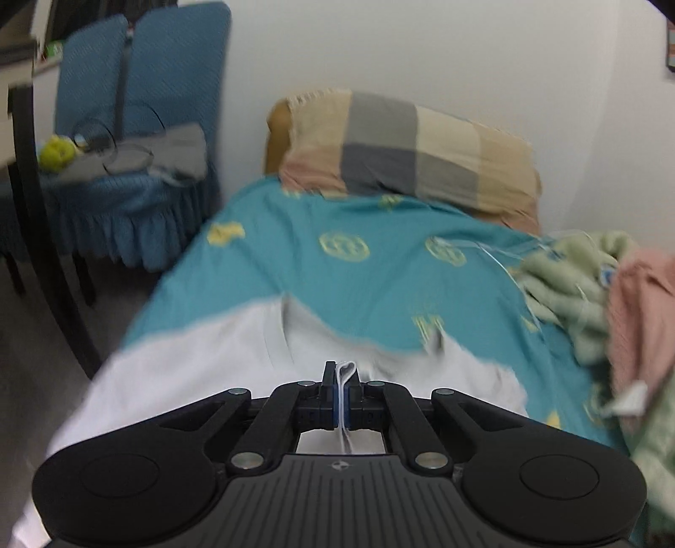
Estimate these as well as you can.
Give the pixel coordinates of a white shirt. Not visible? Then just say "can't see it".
(176, 380)

